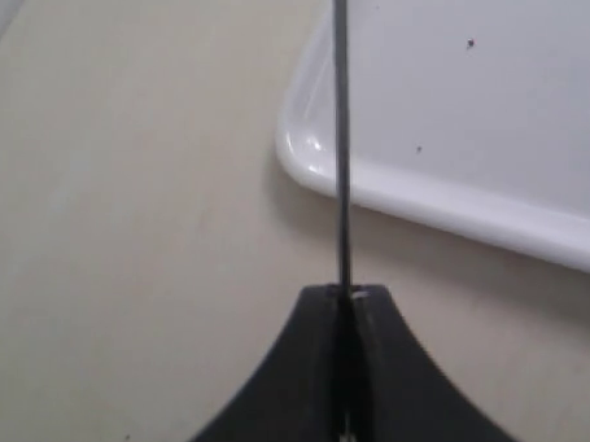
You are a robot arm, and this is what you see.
the thin rod at column 340, row 75 depth value - 25.3 cm
distance camera to point column 75, row 430 - 27.0 cm
depth order point column 18, row 65 vs the tray at column 508, row 221 - farther - point column 18, row 65
